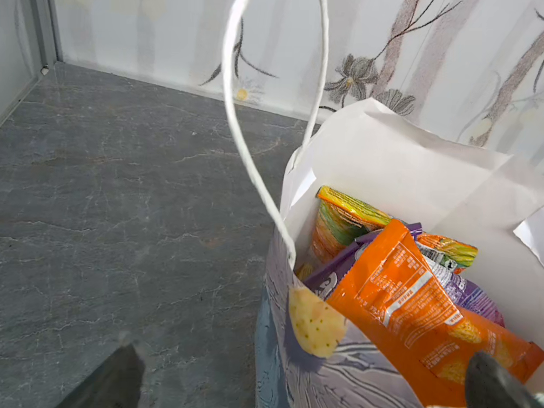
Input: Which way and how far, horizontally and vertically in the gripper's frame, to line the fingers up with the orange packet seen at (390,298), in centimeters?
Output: 5.7 cm to the right, 9.0 cm down.
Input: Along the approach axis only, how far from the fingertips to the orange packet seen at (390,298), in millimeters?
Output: ~107 mm.
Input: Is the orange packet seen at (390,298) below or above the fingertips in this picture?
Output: Above.
